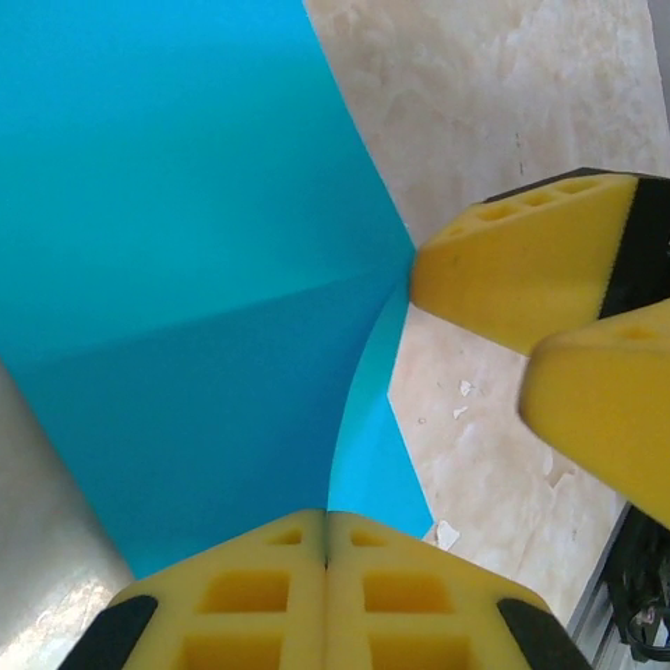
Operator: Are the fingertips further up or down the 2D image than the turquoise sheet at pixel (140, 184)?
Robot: down
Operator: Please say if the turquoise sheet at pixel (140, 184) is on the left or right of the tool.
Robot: left
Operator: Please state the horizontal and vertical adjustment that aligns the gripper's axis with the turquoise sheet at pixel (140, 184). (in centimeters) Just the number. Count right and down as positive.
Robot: -4.2, -4.9
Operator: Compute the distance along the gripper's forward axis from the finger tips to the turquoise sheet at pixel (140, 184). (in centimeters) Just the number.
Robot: 5.6
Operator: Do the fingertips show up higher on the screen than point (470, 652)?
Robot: yes
